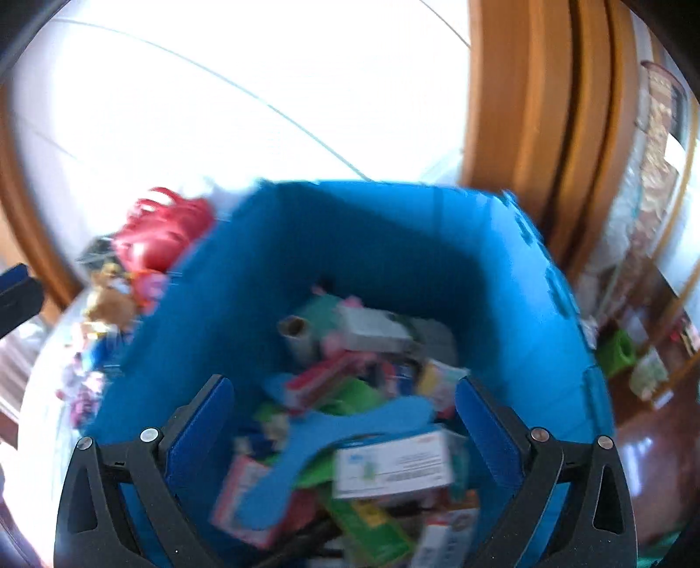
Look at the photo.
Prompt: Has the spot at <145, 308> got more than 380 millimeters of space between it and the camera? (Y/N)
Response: Y

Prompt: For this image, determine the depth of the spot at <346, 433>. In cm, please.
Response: 28.2 centimeters

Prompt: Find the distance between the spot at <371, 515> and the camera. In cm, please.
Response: 22.8 centimeters

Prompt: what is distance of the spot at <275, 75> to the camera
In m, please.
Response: 0.407 meters

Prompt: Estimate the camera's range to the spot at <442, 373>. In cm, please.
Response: 37.3 centimeters

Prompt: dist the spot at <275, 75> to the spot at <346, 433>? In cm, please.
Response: 65.0 centimeters

